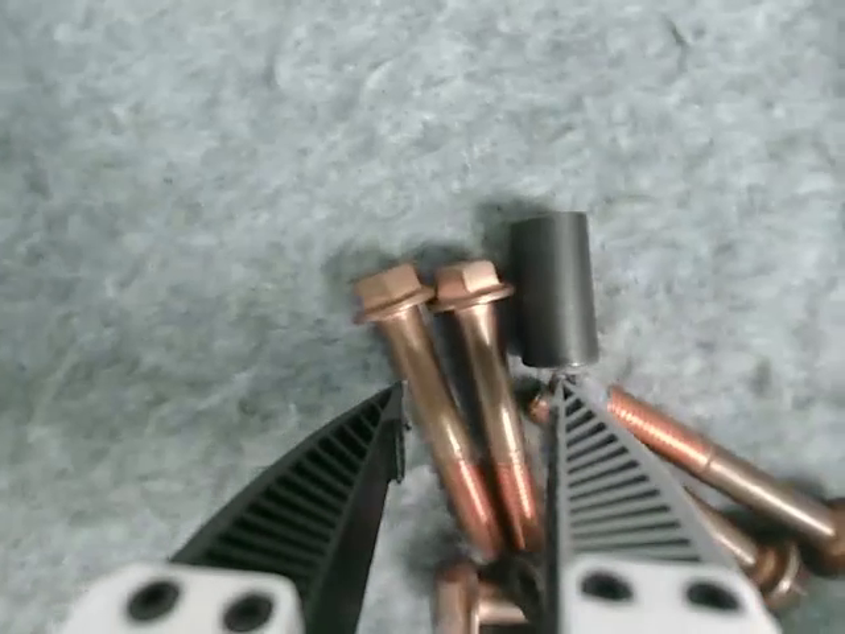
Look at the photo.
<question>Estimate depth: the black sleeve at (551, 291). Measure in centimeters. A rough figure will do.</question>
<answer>About 13 centimeters</answer>
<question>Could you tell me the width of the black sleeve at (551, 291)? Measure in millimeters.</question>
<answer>About 17 millimeters</answer>
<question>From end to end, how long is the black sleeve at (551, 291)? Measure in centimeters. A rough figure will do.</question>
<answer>About 3 centimeters</answer>
